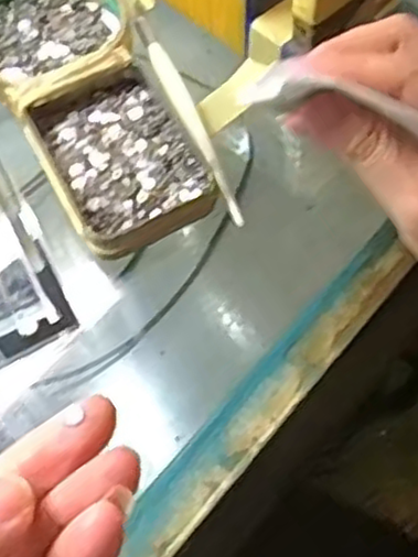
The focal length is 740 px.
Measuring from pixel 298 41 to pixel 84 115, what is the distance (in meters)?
0.107

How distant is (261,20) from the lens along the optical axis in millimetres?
341

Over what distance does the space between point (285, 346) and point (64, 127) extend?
14.7cm

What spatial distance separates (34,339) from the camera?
0.308 m

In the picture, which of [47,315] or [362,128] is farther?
[47,315]

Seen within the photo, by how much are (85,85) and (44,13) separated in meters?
0.063

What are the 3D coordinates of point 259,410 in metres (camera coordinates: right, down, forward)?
(0.020, 0.050, 0.296)

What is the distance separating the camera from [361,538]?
0.494 m

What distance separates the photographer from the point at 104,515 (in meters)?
0.184

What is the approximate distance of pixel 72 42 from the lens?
1.231 ft

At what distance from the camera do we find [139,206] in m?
0.325

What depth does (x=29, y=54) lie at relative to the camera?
37.2 cm

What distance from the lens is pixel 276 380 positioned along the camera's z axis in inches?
11.85

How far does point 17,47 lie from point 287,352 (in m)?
0.206

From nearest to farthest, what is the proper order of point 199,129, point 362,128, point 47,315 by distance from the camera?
point 362,128 < point 47,315 < point 199,129

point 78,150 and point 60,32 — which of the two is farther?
point 60,32

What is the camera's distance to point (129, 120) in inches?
13.81

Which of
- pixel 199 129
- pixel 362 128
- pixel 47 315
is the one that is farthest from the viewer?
pixel 199 129

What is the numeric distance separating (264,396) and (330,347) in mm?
34

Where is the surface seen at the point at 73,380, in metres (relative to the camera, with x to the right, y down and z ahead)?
(-0.081, 0.061, 0.476)

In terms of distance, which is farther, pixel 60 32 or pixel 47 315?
pixel 60 32

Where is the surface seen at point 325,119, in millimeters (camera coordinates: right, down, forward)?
(39, -53, 243)

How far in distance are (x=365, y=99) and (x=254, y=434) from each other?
135mm
